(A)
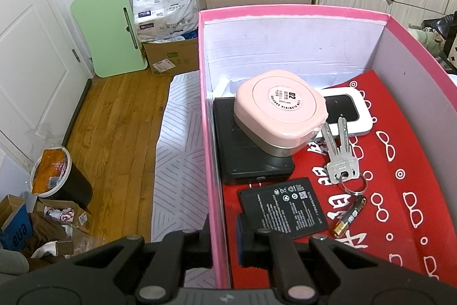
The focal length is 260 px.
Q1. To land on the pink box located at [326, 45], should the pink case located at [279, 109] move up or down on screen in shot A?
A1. up

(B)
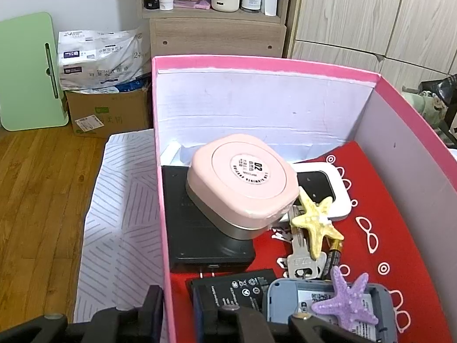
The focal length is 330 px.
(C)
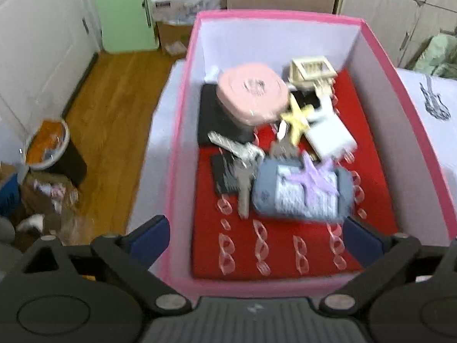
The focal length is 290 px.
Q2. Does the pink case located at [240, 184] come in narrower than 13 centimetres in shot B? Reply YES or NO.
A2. YES

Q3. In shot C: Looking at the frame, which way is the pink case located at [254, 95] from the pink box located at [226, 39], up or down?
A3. down

